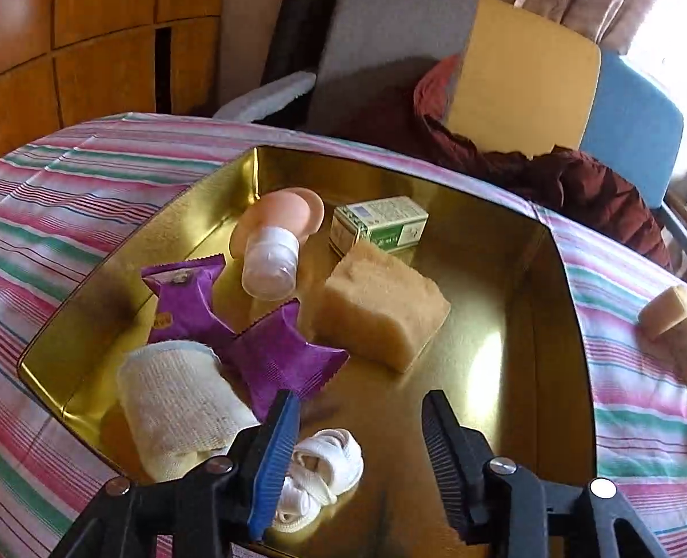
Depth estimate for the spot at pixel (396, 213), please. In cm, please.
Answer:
26.0
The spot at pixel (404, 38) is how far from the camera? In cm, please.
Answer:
76.7
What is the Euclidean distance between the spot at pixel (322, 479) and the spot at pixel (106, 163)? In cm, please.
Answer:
45.7
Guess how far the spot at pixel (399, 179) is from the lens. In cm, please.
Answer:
28.9
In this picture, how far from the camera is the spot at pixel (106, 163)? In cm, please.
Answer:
36.9
